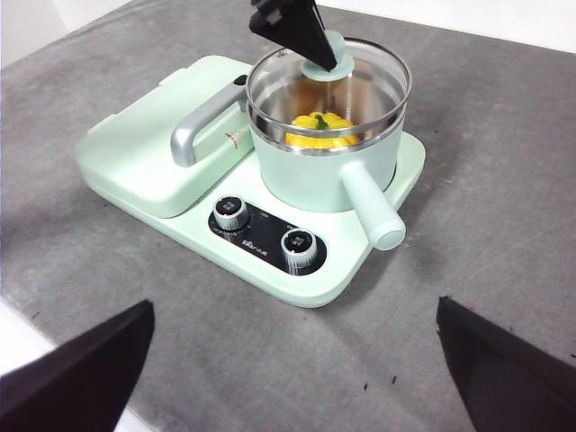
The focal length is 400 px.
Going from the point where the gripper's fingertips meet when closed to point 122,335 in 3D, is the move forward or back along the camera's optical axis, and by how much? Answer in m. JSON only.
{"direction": "back", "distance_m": 0.020}

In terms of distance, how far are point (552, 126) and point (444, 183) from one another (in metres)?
0.190

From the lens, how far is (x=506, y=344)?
0.299 feet

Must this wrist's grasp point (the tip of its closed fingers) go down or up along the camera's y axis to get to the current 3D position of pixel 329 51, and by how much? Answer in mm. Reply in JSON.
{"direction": "up", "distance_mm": 178}

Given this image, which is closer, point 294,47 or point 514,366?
point 514,366

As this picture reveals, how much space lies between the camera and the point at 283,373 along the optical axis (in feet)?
1.210

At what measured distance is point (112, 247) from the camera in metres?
0.483

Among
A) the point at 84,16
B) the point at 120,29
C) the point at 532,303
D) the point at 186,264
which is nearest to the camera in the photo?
the point at 532,303

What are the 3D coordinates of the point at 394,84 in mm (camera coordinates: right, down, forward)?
(99, -130, 404)

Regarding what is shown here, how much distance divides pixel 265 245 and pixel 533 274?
10.78 inches

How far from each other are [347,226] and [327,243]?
0.029m

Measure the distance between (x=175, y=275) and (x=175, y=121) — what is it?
0.184 m

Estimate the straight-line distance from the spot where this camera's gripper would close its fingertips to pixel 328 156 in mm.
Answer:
250

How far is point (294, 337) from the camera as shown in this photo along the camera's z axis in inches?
15.38

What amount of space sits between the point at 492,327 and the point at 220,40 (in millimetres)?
816

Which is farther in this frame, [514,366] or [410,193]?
[410,193]

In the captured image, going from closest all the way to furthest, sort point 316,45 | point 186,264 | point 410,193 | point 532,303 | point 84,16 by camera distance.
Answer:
1. point 316,45
2. point 532,303
3. point 186,264
4. point 410,193
5. point 84,16

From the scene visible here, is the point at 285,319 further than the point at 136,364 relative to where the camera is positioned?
Yes

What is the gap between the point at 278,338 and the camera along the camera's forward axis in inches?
15.37

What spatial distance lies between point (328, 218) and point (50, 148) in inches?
18.26

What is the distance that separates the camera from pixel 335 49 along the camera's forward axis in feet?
1.247

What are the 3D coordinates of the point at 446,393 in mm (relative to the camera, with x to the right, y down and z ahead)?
(129, 152, 347)

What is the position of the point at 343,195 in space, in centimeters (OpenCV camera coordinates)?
(4.7, -1.9, 39.8)

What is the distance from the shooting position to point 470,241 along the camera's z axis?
0.447m

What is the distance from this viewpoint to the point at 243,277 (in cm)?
39.9

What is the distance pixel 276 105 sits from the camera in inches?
17.14

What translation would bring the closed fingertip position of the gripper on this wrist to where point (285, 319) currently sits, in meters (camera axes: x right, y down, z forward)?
(-0.010, 0.075, 0.280)
